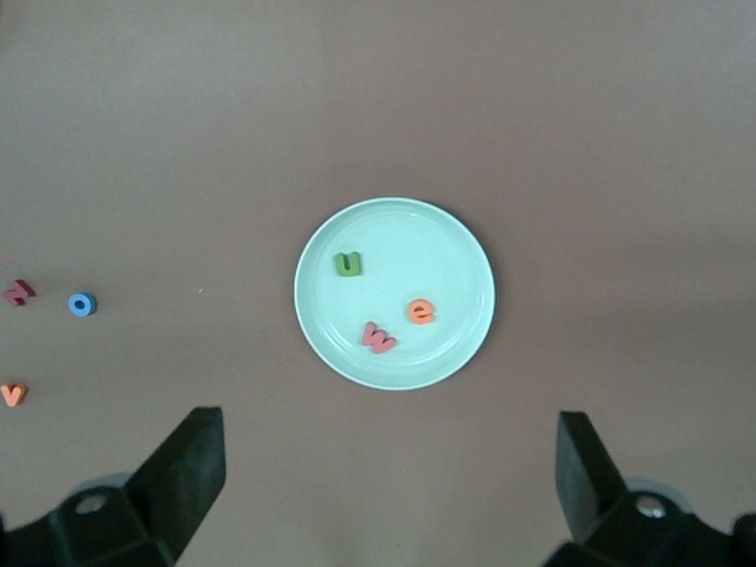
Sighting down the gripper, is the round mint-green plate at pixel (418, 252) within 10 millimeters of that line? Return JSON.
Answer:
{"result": false}
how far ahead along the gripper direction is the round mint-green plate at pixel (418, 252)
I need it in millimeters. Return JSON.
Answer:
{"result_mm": 407}
